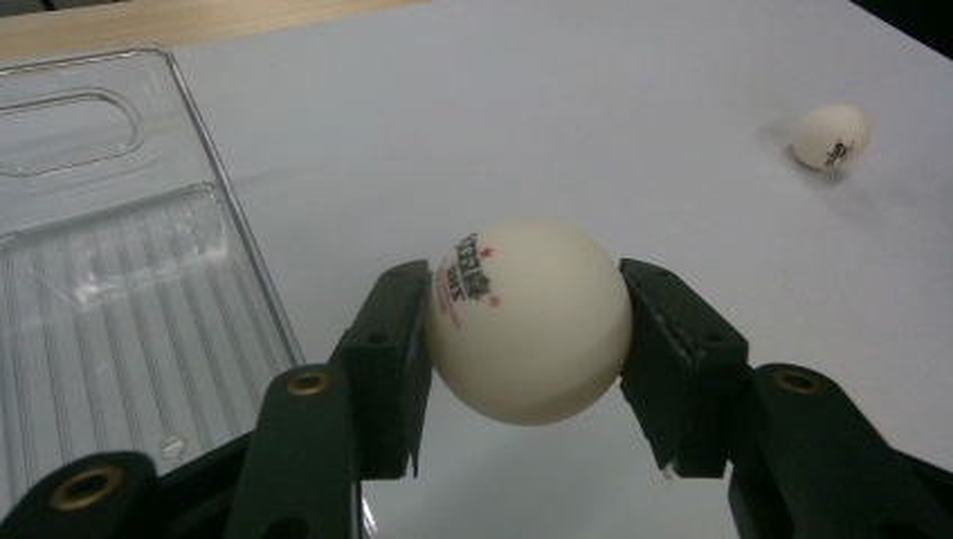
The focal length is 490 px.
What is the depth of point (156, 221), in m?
0.227
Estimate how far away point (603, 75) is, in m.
0.345
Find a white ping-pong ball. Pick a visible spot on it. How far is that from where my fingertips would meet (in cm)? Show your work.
Where the fingertips would meet: at (518, 302), depth ≈ 11.4 cm
White ping-pong ball: at (832, 131), depth ≈ 29.1 cm
Ahead = object depth - fingertip depth = 29.1 - 11.4 = 17.7 cm
Right of the fingertips ≈ 20.4 cm
Down from the fingertips ≈ -9.1 cm
Straight-line distance = √(ahead² + right² + down²) = √(17.7² + 20.4² + (-9.1)²) = 28.5 cm
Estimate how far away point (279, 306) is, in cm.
21.3
